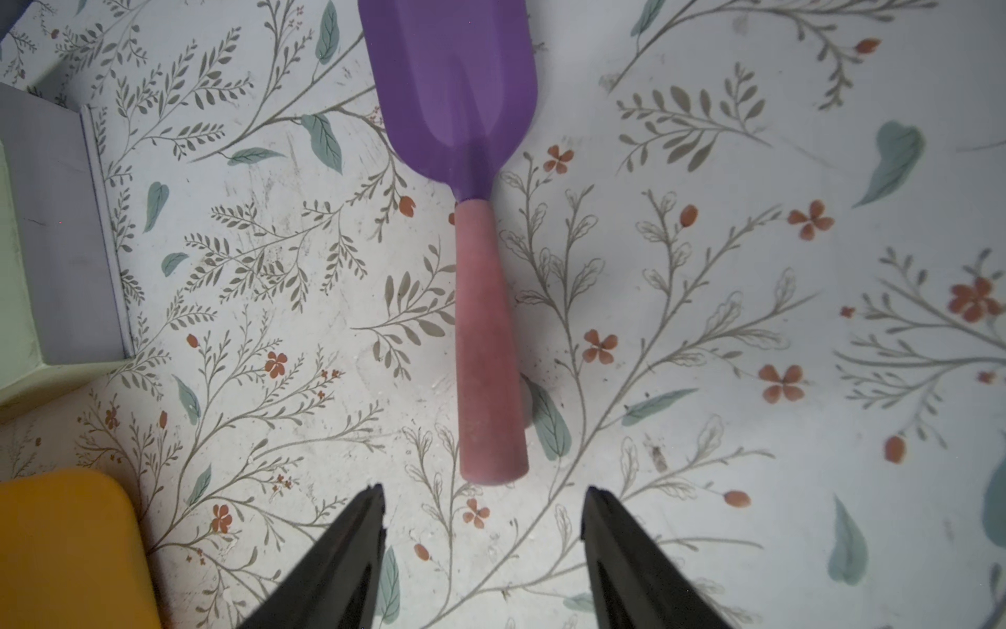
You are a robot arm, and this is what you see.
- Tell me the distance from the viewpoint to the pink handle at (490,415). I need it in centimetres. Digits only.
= 12.5
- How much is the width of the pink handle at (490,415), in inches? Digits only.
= 0.9
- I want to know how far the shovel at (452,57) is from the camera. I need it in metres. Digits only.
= 0.154
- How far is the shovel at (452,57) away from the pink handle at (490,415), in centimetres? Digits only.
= 14.1
